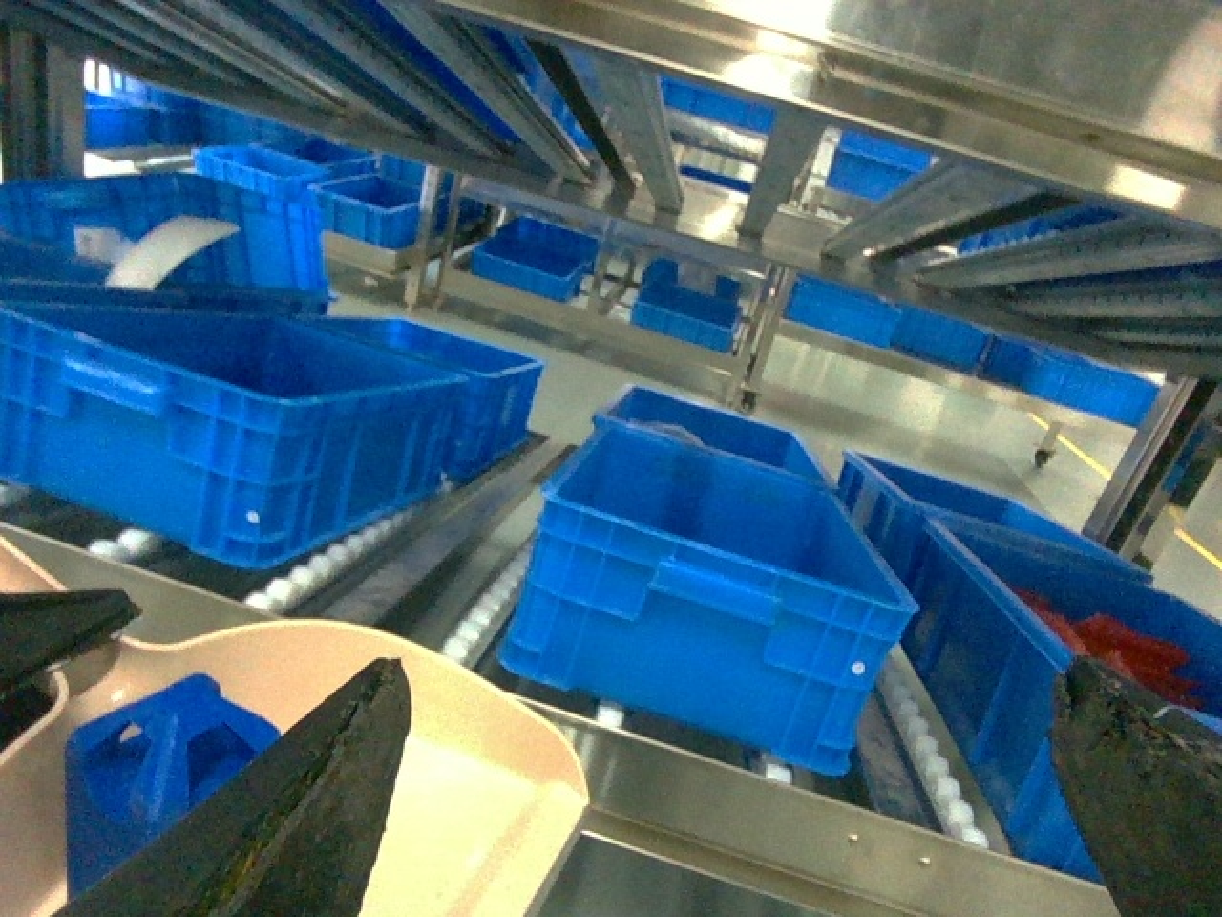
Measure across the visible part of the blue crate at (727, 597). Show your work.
Real span ≈ 29.6 cm
Edges: (537, 535), (889, 650)
Span in the image = sqrt((889 - 537)^2 + (650 - 535)^2) = 370 px
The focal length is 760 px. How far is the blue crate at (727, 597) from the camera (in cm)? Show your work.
Distance = focal length * real span / span in the image = 760 * 29.6 / 370 = 60.8 cm
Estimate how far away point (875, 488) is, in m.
1.169
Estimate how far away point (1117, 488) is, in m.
1.226
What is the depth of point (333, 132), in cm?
133.8
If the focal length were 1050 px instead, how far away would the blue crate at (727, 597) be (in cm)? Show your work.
Distance = focal length * real span / span in the image = 1050 * 29.6 / 370 = 84.0 cm
